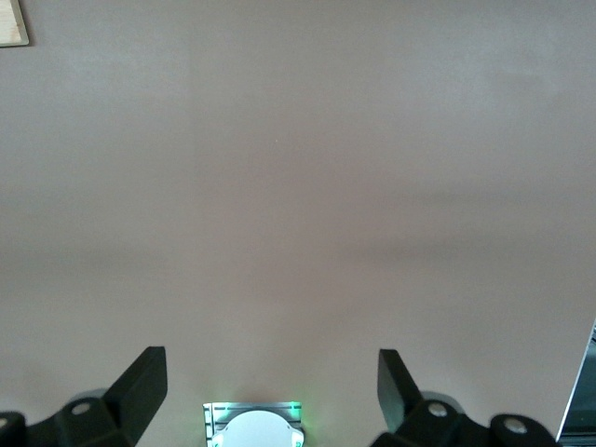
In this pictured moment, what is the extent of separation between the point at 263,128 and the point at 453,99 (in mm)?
300

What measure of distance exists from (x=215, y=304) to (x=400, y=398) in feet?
1.89

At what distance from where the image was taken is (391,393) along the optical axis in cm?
12.6

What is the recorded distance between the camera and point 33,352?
666 mm

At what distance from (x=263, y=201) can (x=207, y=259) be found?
0.467 feet

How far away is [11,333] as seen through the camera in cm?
65.1

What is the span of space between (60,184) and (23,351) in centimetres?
34.0

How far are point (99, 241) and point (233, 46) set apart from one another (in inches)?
15.19

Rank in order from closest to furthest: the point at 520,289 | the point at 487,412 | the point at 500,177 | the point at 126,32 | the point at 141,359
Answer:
the point at 141,359
the point at 126,32
the point at 500,177
the point at 520,289
the point at 487,412

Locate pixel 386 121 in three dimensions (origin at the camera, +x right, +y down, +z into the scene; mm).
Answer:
(135, -163, 565)

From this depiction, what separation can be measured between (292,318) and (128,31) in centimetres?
52.9

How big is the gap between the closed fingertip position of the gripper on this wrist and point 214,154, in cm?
45.7

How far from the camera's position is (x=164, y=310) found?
0.65 meters

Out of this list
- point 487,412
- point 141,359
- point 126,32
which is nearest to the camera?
point 141,359

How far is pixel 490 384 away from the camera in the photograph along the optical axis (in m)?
0.74

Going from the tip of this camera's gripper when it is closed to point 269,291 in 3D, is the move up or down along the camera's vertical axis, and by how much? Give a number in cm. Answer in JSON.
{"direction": "down", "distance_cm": 6.1}

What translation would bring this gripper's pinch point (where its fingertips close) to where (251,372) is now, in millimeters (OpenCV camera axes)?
(-84, 230, 539)

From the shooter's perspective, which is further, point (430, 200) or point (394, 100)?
point (430, 200)

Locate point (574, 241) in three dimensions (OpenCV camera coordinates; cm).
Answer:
(49.5, 3.0, 64.6)

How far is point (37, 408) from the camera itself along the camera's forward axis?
0.70 m

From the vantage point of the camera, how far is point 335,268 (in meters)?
0.64

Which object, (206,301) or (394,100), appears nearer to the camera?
(394,100)

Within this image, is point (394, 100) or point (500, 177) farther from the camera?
point (500, 177)

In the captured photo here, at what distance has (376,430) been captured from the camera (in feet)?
2.50

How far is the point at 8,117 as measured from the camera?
1.763ft

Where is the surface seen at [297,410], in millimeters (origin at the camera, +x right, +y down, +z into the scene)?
(-6, 381, 737)

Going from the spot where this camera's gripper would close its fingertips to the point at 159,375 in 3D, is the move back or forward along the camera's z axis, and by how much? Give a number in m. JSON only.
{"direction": "back", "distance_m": 0.019}
